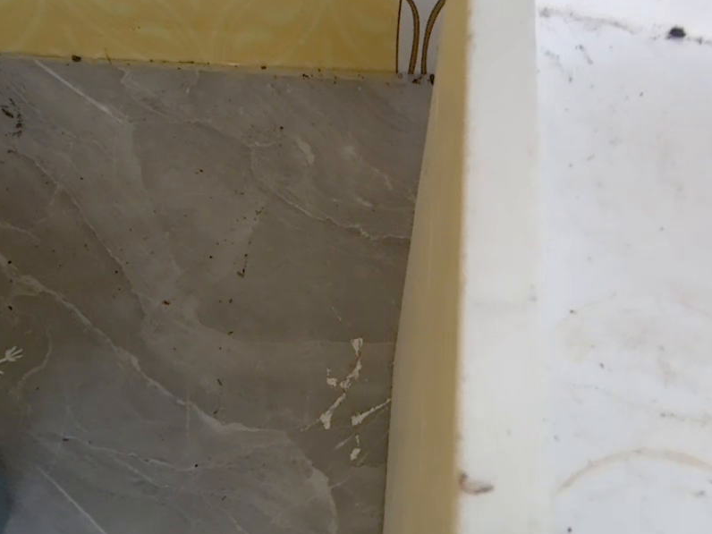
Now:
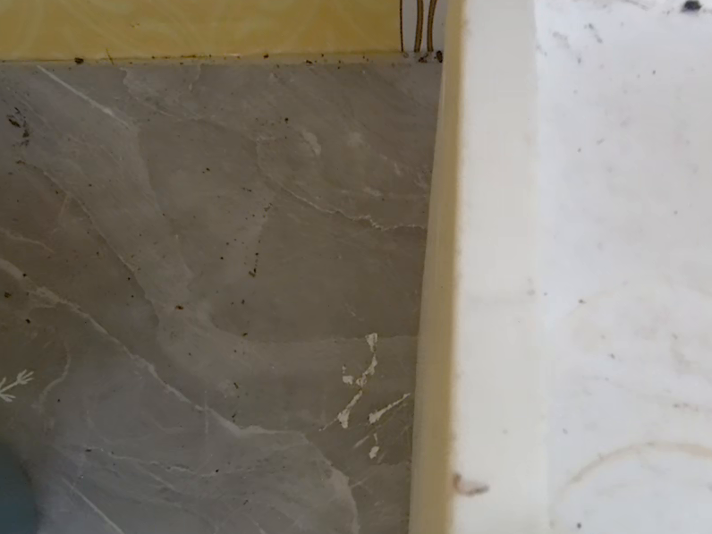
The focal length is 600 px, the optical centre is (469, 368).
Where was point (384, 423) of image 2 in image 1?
[366, 426]
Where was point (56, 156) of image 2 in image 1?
[49, 148]
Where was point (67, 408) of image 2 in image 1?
[46, 396]
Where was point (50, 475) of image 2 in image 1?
[24, 462]
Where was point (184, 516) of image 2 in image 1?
[161, 509]
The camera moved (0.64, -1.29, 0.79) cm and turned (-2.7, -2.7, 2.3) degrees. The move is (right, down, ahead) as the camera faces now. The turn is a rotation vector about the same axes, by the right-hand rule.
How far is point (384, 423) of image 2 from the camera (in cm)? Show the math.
Same point in image 1: (366, 426)
Lens distortion: small
With the camera's turn undone = (366, 426) rotated by (2.7, 2.7, -2.3) degrees = (397, 401)
Disparity in y = 401 - 423 = -22 px
Pixels from centre = 401 - 368 = 33 px
Depth = (focal length · move down - pixels from centre · move ahead) / disparity = (600 · (-1.29) - 33 · 0.79) / (-22) = (-774 - 26.07) / (-22) = -800.07 / (-22) = 36.4 cm
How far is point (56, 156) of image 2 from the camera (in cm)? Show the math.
Same point in image 1: (49, 148)
Lens distortion: small, but non-square pixels can throw off triangulation
Depth ≈ 39.1 cm
